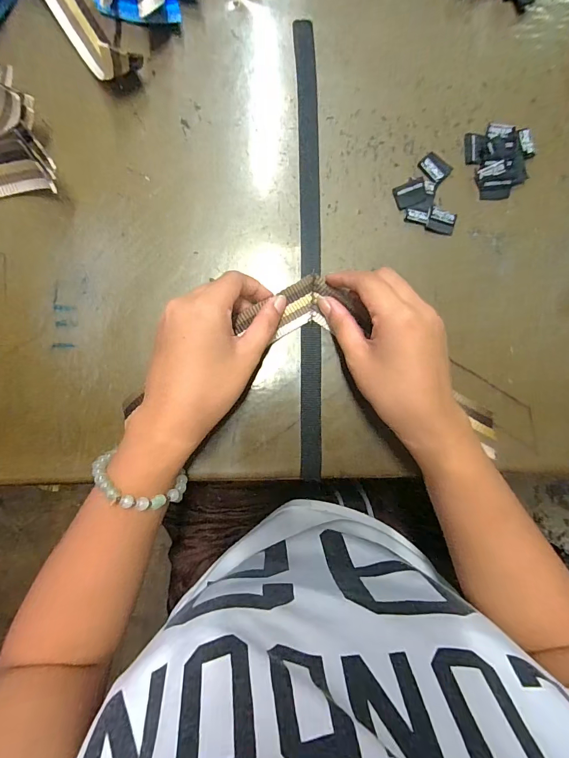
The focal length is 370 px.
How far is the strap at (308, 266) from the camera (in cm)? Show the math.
Endpoints: (305, 20), (314, 478)
Physical size ~ 37.0 cm
Size in the image = sqrt((314 - 305)**2 + (478 - 20)**2) = 458 px
Distance from the camera = focal length * physical size / size in the image = 370 * 37.0 / 458 = 29.9 cm
